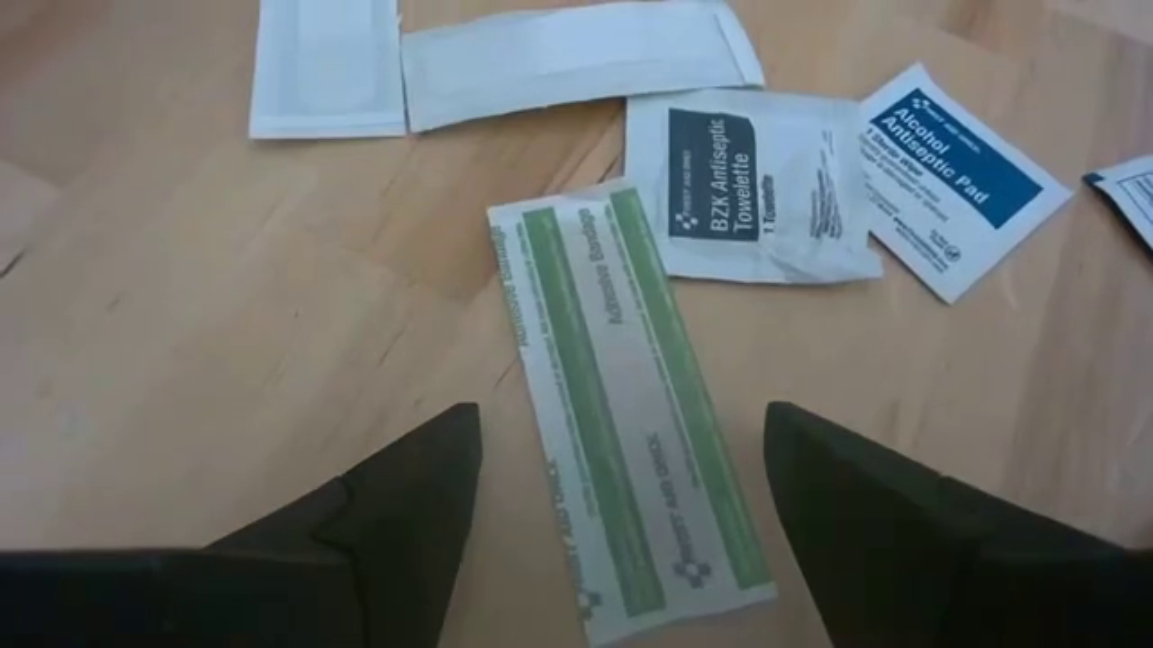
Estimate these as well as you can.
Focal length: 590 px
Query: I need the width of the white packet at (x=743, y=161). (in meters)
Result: about 0.053 m
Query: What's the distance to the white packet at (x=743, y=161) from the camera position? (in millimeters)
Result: about 136 mm
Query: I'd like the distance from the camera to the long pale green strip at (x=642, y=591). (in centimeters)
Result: about 10.1 cm
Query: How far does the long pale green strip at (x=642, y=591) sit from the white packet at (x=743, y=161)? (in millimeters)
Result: about 96 mm
